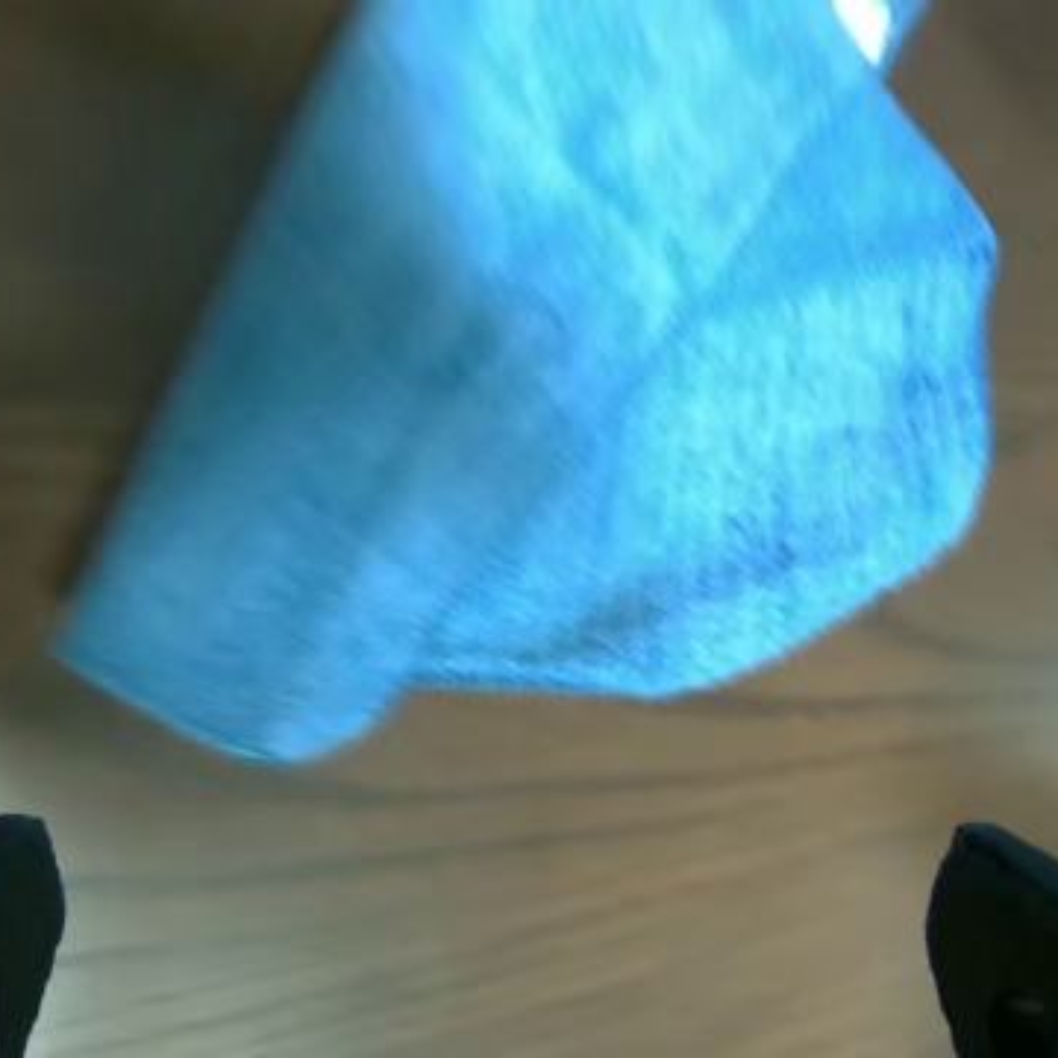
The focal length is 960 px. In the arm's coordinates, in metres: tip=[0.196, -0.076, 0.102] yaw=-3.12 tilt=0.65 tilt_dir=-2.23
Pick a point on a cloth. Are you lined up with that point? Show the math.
Cloth: at (568, 442)
Spot straight below the gripper: (247, 712)
Offset right in the image ≈ 0.074 m
Offset up in the image ≈ 0.059 m
Image right, in the arm's axes = (cos(yaw), sin(yaw)) = (cos(-3.12), sin(-3.12)) = (-1.000, -0.022)
Image up, in the arm's axes = (-sin(yaw), cos(yaw)) = (0.022, -1.000)
Move = offset right * image right + offset up * image up = 0.074 * (-1.000, -0.022) + 0.059 * (0.022, -1.000) = (-0.073, -0.061) m
Goal = tip + move = (0.196, -0.076) + (-0.073, -0.061) = (0.123, -0.137) m
Length of the move = sqrt((-0.073)^2 + (-0.061)^2) = 0.095 m
Lined up (within 0.02 m)? 0.095 >= 0.02, so no
